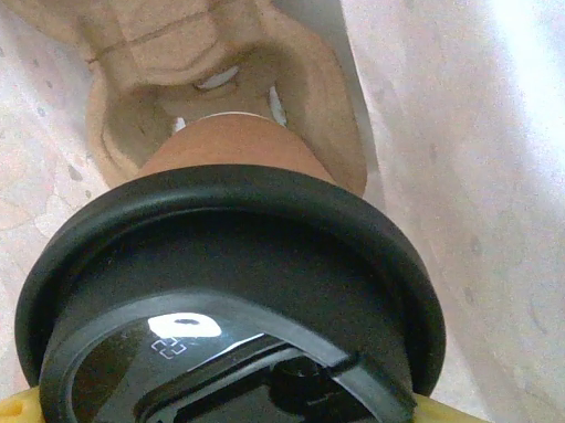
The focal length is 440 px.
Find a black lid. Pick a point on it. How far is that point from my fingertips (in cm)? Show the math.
Where the fingertips would meet: pixel (226, 416), depth ~ 9.4 cm
Black lid: pixel (238, 323), depth ~ 6.8 cm
Ahead = object depth - fingertip depth = 6.8 - 9.4 = -2.6 cm
Right of the fingertips ~ 0.1 cm
Down from the fingertips ~ -2.4 cm
Distance = sqrt(ahead**2 + right**2 + down**2) = sqrt((-2.6)**2 + 0.1**2 + (-2.4)**2) = 3.5 cm
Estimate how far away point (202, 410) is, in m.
0.084
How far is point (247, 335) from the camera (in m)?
0.073
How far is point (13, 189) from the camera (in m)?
0.254
